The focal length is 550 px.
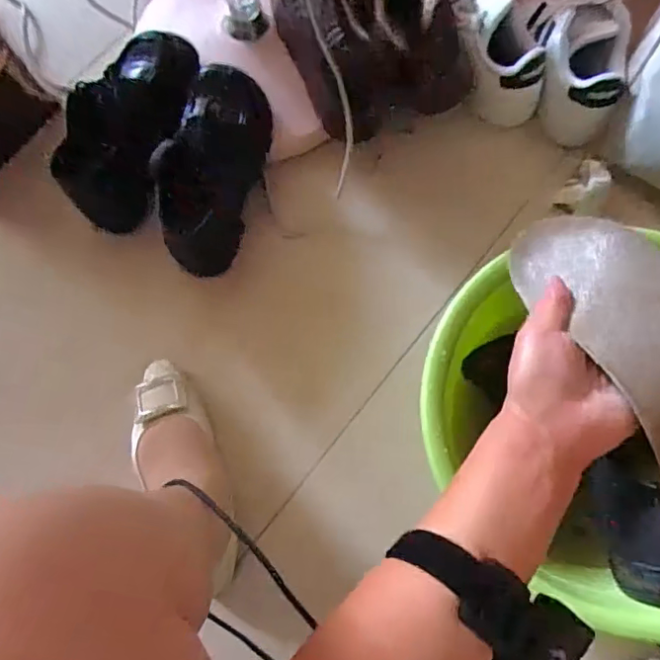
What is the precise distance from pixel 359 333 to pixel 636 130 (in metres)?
0.398

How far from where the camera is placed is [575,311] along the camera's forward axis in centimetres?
36.2

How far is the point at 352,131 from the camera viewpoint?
677 mm

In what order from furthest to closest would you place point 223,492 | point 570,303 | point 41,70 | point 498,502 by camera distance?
point 41,70, point 223,492, point 570,303, point 498,502

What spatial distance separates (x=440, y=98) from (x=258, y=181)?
0.247 metres

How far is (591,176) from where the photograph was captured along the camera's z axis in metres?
0.685

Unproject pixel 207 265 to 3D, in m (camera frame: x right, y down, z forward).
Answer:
(-0.152, -0.081, 0.689)

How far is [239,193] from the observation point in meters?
0.696

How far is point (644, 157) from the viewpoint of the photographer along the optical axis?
0.645 metres

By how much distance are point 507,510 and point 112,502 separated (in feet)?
0.728

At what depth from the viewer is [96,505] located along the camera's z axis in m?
0.302

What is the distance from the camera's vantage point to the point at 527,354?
0.348m

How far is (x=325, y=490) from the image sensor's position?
0.621 m

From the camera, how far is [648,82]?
24.50 inches

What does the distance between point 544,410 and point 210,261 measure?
474 mm

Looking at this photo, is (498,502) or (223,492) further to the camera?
(223,492)

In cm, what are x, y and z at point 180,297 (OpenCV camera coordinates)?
(-20.7, -4.4, 76.7)

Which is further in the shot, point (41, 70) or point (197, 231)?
point (41, 70)

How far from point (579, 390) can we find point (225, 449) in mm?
392

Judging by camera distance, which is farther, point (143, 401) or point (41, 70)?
point (41, 70)

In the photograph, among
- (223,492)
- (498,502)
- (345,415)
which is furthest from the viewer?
(345,415)

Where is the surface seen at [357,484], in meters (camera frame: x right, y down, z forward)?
(0.031, 0.174, 0.622)

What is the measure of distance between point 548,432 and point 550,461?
0.017 metres
